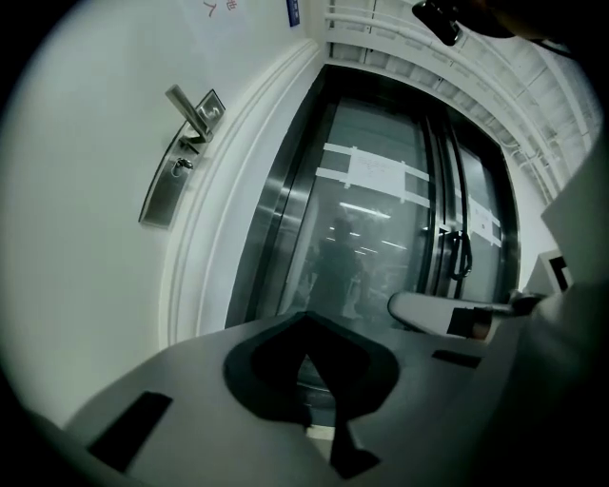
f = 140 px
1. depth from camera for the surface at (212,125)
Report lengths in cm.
Maybe 25.4 centimeters.
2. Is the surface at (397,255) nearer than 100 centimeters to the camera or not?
yep
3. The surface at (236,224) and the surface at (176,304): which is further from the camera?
The surface at (236,224) is further.
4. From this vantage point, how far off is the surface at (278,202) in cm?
Somewhere near 57.9 centimeters.
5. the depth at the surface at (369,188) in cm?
67.0 centimeters from the camera.
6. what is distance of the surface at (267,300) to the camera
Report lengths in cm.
Estimated at 62.6 centimeters.
